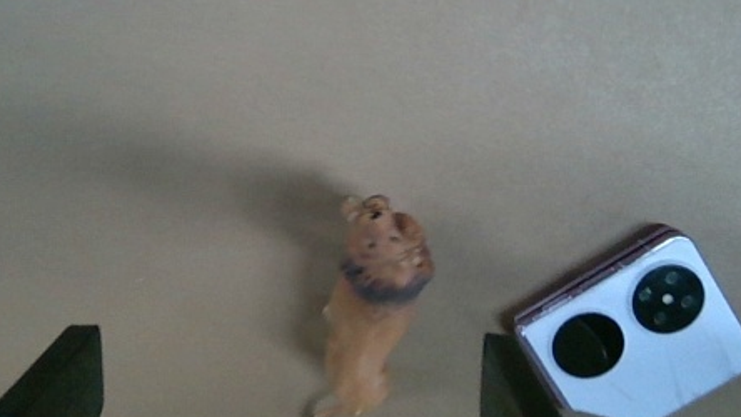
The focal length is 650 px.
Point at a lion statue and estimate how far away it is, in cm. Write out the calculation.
Pixel: (371, 309)
Opposite edges: (325, 307), (408, 323)
Apparent size = √((408 - 325)² + (323 - 307)²) = 85 px
Physical size ≈ 3.3 cm
Depth = focal length × physical size / apparent size = 650 × 3.3 / 85 = 25.2 cm
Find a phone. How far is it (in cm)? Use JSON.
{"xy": [638, 326], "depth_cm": 28.2}
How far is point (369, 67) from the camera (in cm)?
27.6
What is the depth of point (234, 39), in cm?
27.4
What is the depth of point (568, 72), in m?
0.278
